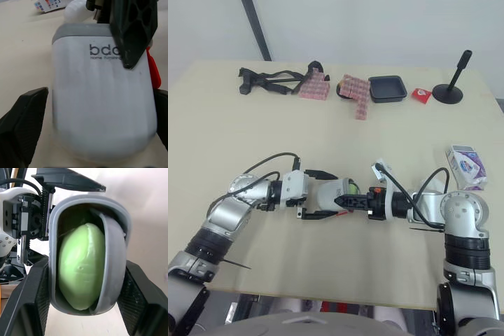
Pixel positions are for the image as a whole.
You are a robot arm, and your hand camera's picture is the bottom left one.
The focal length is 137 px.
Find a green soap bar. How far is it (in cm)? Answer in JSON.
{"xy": [81, 269], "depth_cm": 6.1}
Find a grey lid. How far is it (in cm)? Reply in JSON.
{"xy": [112, 266], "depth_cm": 5.9}
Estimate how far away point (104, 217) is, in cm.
6.4
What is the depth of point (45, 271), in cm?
7.0
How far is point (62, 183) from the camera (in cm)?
10.2
